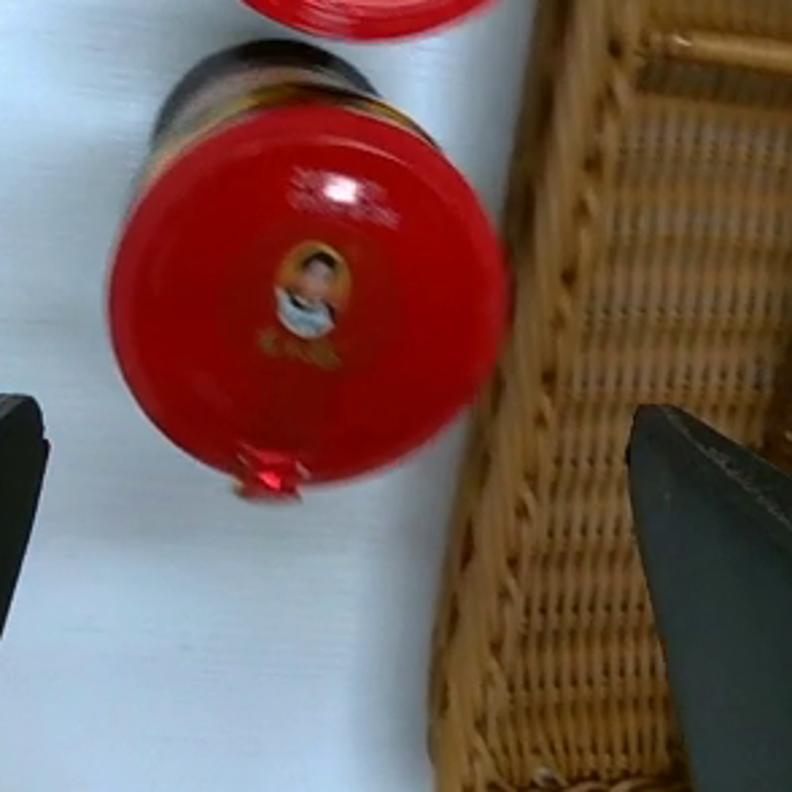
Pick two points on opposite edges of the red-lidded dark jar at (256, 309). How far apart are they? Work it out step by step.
True size ≈ 6.4 cm
Edges: (150, 416), (426, 140)
Size in pixels = √((426 - 150)² + (416 - 140)²) = 390 px
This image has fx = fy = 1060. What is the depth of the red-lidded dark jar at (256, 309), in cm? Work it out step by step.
Depth = focal length × true size / size in pixels = 1060 × 6.4 / 390 = 17.4 cm
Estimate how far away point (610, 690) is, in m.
0.368
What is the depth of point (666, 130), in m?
0.304
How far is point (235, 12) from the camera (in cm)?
28.1
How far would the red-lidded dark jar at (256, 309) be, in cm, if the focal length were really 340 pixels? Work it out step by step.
Depth = focal length × true size / size in pixels = 340 × 6.4 / 390 = 5.6 cm
